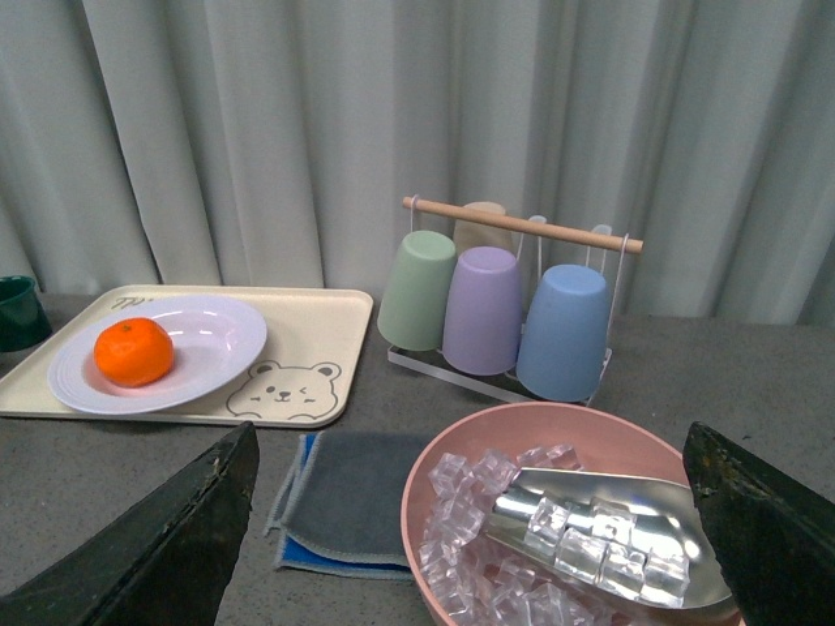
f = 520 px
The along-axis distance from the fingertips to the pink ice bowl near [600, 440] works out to 212mm.
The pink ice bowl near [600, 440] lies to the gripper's right.
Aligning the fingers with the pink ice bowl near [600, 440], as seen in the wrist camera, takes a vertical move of 200mm down.
